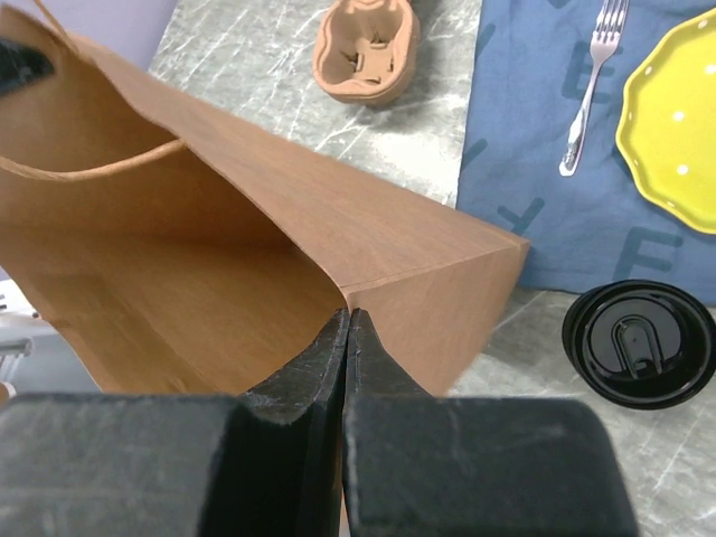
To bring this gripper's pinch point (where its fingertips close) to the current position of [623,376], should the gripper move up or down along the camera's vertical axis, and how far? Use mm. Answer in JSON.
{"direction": "down", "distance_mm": 61}

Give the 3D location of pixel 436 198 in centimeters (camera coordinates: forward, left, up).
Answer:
(46.2, -7.4, 7.1)

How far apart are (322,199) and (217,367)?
0.122 metres

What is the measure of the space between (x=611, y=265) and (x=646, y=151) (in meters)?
0.103

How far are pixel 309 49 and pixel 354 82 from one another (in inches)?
5.42

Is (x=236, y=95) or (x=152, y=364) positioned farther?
(x=236, y=95)

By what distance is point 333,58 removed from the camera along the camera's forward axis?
18.26 inches

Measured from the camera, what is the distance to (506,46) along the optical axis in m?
0.432

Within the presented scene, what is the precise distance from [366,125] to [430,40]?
0.113 meters

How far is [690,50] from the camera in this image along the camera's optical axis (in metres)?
0.370

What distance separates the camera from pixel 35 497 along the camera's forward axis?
0.030m

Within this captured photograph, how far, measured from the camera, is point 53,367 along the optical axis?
0.690 meters

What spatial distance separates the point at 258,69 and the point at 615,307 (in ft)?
1.628

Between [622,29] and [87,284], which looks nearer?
[87,284]

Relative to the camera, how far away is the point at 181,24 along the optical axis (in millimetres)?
629

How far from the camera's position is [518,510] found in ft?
0.095

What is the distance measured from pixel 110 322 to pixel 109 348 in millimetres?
25

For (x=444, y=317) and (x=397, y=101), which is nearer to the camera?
(x=444, y=317)

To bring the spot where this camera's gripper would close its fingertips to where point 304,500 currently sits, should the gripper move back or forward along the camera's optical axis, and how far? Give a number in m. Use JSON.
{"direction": "back", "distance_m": 0.087}

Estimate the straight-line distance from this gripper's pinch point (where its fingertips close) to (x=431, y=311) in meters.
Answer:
0.071

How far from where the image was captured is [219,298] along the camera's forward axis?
32.4 cm

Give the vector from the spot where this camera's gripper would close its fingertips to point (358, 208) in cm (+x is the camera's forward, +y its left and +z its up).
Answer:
(7.7, -0.1, 4.8)

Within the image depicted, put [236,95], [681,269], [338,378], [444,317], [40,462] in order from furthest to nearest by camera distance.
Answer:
[236,95]
[681,269]
[444,317]
[338,378]
[40,462]

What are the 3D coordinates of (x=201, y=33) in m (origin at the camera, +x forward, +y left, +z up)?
(0.611, 0.231, 0.328)

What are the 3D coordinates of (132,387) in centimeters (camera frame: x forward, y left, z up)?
(21.6, 11.6, -6.0)

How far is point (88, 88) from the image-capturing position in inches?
10.75

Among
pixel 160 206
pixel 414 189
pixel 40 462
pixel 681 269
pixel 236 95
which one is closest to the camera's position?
pixel 40 462
